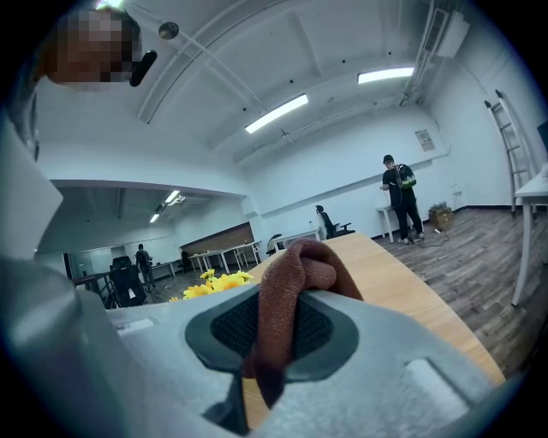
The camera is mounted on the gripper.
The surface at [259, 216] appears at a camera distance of 12.6 feet.
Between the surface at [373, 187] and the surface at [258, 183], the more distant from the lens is the surface at [258, 183].
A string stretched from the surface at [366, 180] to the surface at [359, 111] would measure 5.7 feet.
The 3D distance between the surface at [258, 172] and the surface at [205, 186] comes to 5.7 feet.
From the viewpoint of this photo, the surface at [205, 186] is 8.1 feet away.
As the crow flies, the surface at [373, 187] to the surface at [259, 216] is 10.3 feet.
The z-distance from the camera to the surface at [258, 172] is 12.3 feet.
